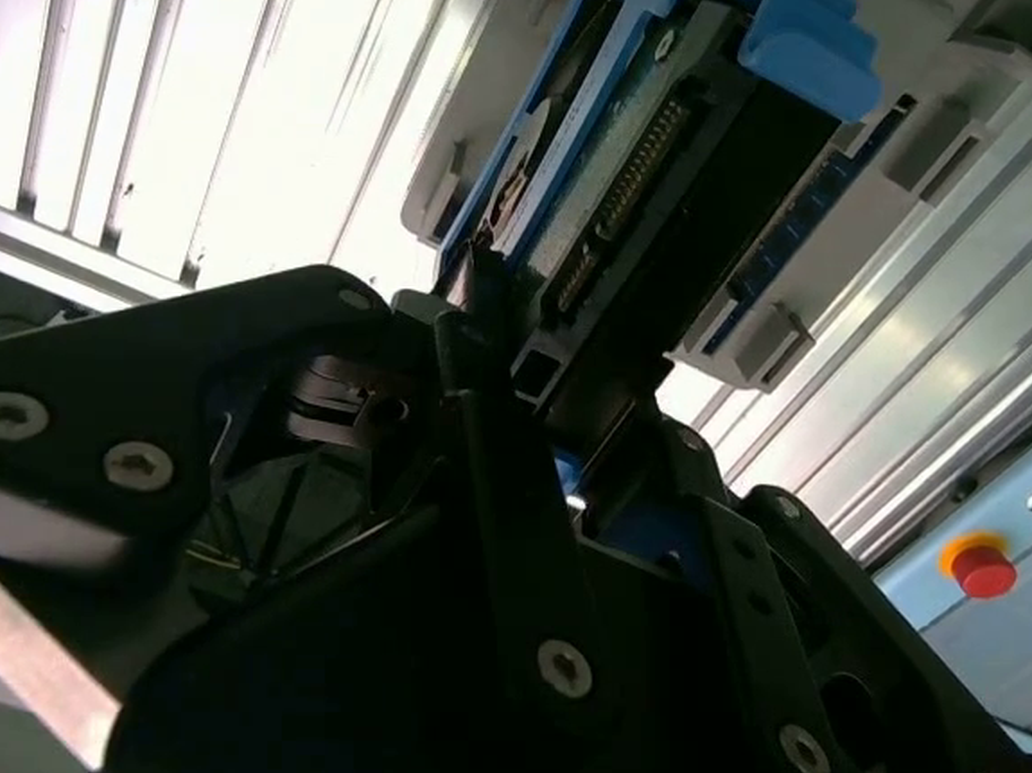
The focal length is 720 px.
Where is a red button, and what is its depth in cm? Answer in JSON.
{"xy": [982, 569], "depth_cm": 38.6}
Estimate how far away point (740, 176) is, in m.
0.104
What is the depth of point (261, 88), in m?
0.311
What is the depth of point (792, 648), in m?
0.081
